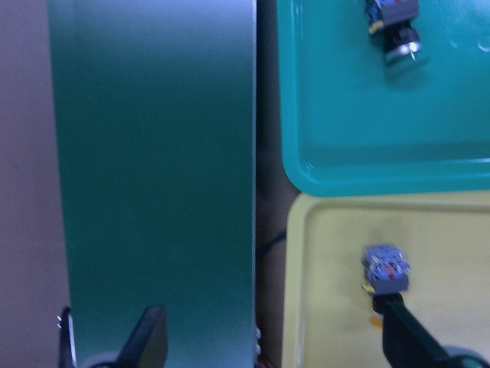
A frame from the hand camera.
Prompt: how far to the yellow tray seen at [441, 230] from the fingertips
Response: about 0.257 meters

